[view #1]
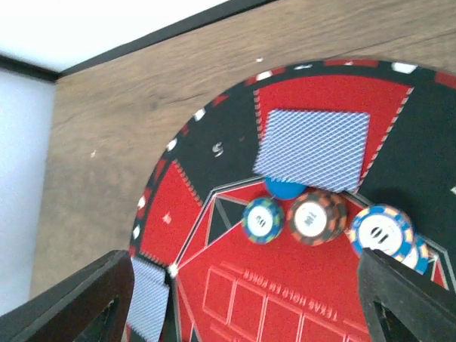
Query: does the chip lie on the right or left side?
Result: right
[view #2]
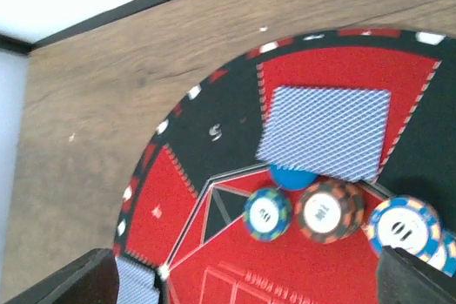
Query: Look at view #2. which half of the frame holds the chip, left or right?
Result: right
